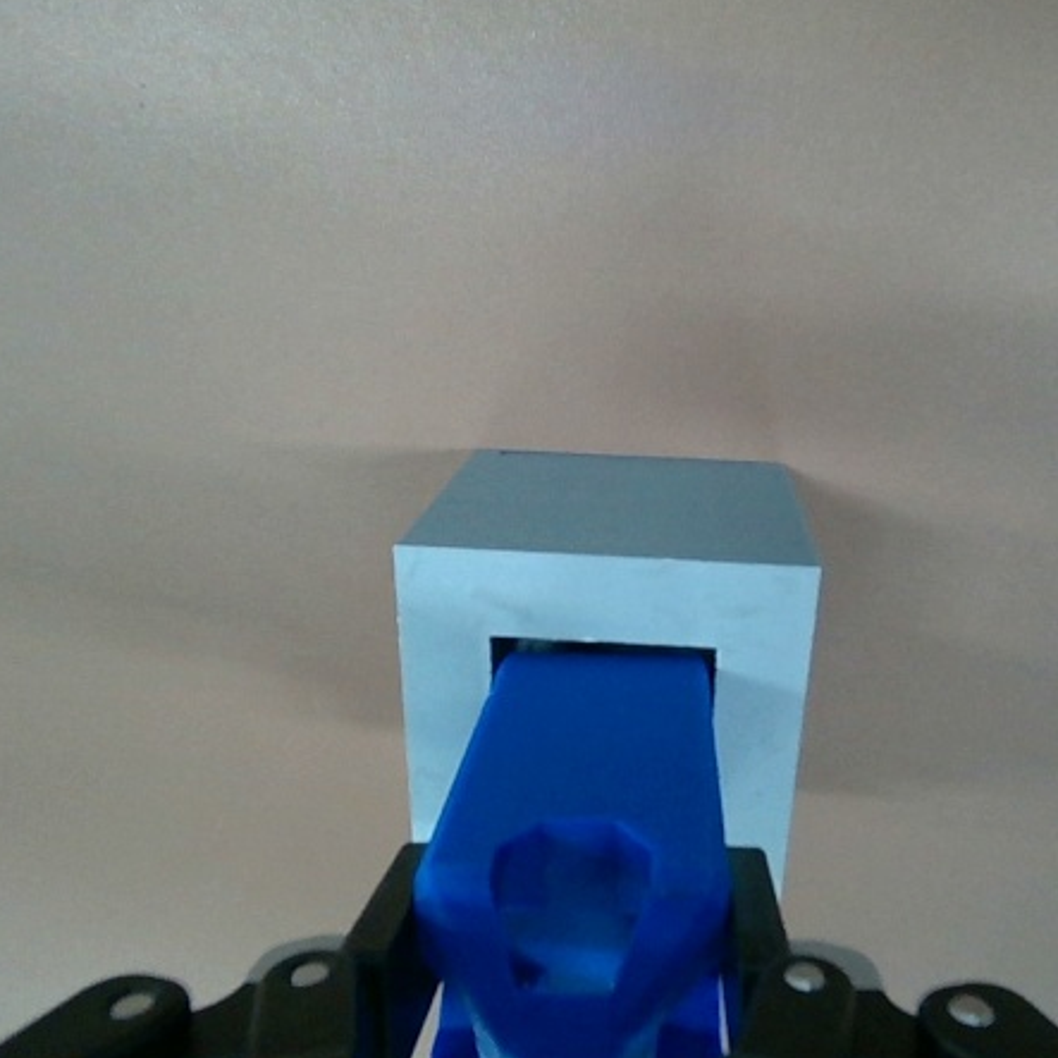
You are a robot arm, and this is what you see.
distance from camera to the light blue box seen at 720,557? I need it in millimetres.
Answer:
The distance between the lens and the light blue box seen at 720,557 is 194 mm.
